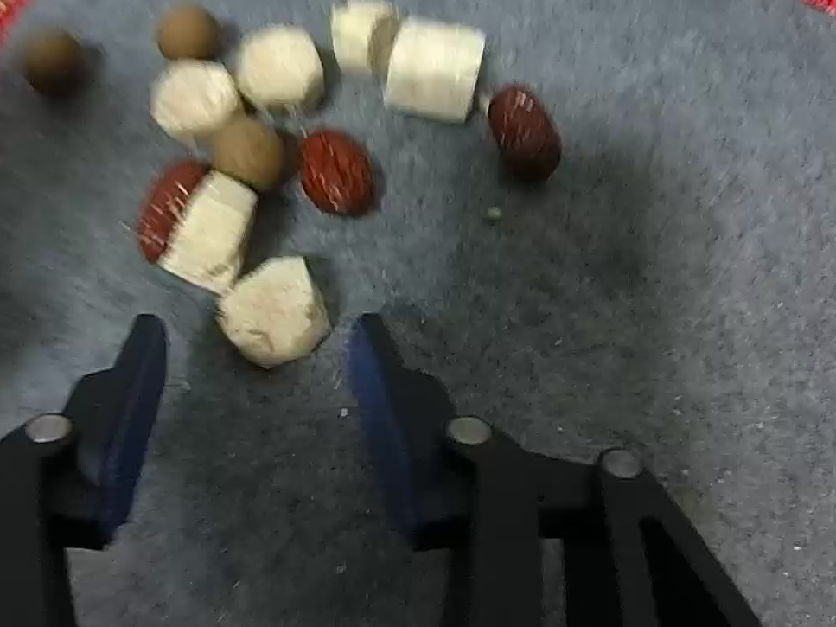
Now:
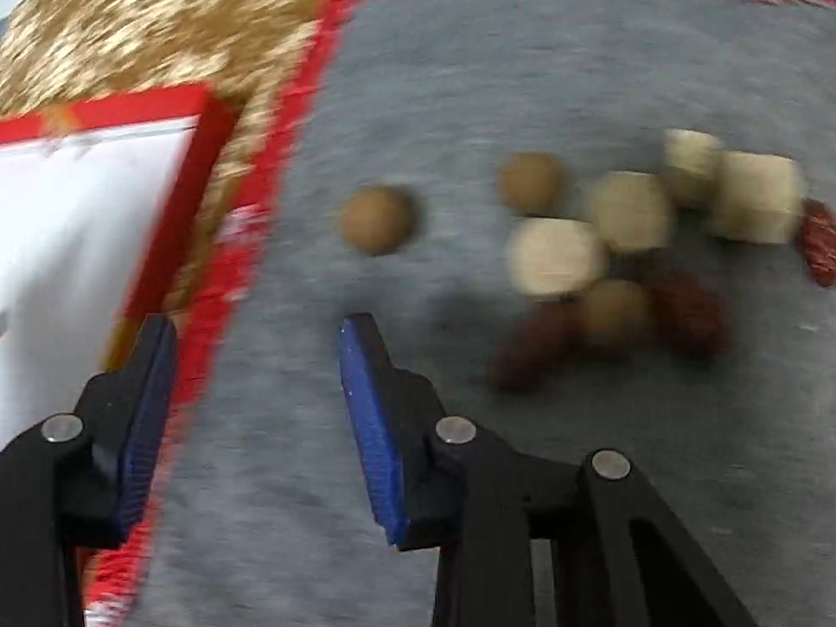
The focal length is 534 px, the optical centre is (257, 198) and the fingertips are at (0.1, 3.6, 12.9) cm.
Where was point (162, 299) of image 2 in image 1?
out of view
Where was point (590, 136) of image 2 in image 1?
[272, 5]
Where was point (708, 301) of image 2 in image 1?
[356, 158]
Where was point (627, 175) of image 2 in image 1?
[280, 32]
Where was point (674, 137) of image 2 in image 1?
[343, 3]
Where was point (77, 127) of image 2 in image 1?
out of view
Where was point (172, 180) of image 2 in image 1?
out of view
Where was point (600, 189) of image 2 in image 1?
[253, 45]
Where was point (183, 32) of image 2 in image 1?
out of view
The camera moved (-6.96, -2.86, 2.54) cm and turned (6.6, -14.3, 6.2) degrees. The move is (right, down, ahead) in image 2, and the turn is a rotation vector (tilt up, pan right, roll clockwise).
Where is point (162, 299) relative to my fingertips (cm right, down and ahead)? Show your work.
In image 1: out of view, so can't triangulate
Estimated depth ≈ 19.8 cm
Right of the camera = (x - centre x) * depth / focal length = (162 - 257) * 19.8 / 534 = -3.5 cm
Down from the camera = (y - centre y) * depth / focal length = (299 - 198) * 19.8 / 534 = 3.7 cm
From the fingertips = (right, down, depth) - fingertips = (-3.5, 3.7, 19.8) - (0.1, 3.6, 12.9) = (-3.6, 0.1, 6.9) cm
Between the fingers? no
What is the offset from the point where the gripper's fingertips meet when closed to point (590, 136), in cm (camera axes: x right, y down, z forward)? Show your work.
In image 1: (272, 5)
Lens distortion: too large to triangulate
Estimated depth ≈ 15.6 cm
Right of the camera ≈ 11.4 cm
Down from the camera ≈ -2.1 cm
From the fingertips = (right, down, depth) - fingertips = (11.4, -2.1, 15.6) - (0.1, 3.6, 12.9) = (11.3, -5.7, 2.7) cm
Between the fingers? no
